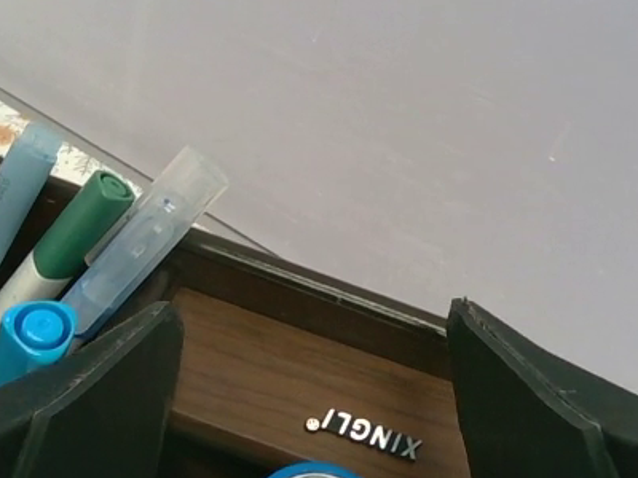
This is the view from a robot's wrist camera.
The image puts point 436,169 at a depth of 0.363 metres.
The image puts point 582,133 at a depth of 0.316 metres.
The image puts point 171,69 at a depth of 0.430 metres.
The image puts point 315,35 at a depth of 0.368 metres.
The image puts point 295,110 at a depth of 0.393 metres.
